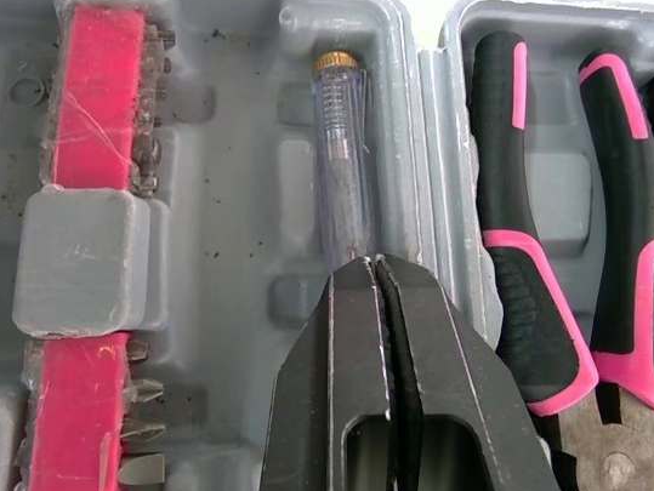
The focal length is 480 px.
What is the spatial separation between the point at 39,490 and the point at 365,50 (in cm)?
11.6

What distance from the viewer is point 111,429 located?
0.301ft

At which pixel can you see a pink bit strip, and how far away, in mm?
(91, 109), 103 mm

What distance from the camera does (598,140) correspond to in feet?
0.41

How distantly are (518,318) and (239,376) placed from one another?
0.209 ft

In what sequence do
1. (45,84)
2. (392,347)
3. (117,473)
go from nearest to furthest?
1. (392,347)
2. (117,473)
3. (45,84)

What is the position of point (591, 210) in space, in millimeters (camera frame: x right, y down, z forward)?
(71, -10, 126)

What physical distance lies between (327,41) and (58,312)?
85 millimetres

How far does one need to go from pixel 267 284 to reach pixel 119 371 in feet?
0.12

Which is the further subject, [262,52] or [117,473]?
[262,52]

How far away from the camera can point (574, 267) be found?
0.12m

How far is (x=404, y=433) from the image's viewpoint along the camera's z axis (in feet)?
0.20

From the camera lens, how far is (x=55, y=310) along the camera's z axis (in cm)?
9.3

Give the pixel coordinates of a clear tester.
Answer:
(340, 159)

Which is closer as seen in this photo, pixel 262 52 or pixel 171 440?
pixel 171 440

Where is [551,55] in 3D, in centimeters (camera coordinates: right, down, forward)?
(6.3, -5.3, 13.1)

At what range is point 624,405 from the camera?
0.11 meters

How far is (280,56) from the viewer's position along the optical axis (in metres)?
0.12

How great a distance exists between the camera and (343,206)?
10.9 centimetres
